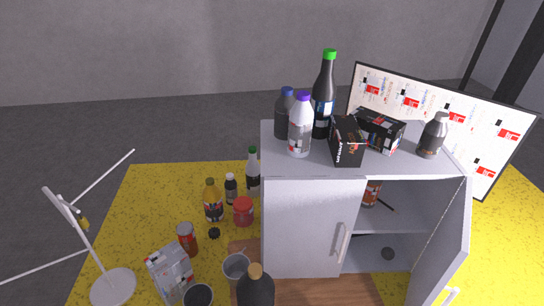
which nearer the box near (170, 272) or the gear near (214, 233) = box
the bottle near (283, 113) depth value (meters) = 0.736
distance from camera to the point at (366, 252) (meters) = 0.986
